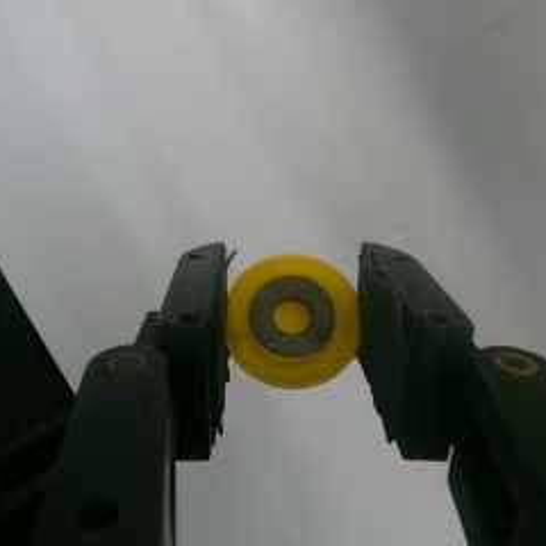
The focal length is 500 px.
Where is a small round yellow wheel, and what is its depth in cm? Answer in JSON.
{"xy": [292, 335], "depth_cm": 8.9}
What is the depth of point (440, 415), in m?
0.07
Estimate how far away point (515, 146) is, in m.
0.20
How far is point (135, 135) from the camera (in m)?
0.22
